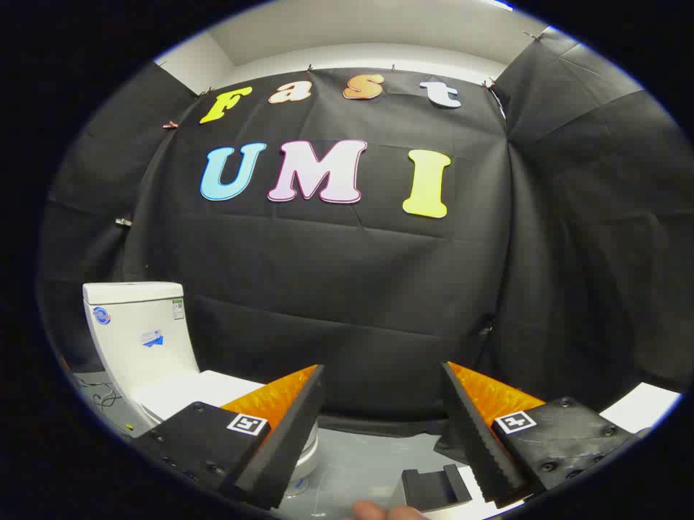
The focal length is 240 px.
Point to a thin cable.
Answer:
(101, 393)

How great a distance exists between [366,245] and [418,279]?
23.7 cm

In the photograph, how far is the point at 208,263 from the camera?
903mm

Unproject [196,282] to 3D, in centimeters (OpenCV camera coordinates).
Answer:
(-67.2, 10.4, 89.6)

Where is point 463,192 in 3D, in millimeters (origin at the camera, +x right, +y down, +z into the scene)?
(478, -335, 873)

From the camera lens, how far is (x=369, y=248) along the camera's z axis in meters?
0.86

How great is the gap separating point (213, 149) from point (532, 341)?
5.793 ft

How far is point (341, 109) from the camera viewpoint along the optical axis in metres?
0.98

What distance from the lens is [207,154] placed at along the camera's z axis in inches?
39.37

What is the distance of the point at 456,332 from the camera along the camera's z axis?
0.79 m

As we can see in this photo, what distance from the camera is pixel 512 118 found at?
2.858ft

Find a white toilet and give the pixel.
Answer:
(141, 347)

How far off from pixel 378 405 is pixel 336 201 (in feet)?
3.12

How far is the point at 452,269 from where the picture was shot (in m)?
0.83

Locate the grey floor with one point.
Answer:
[365, 455]

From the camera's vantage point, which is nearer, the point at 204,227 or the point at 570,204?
the point at 570,204

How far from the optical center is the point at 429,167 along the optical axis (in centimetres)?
90.3

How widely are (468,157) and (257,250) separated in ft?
3.40

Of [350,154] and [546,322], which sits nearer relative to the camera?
[546,322]

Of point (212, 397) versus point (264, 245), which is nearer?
point (212, 397)
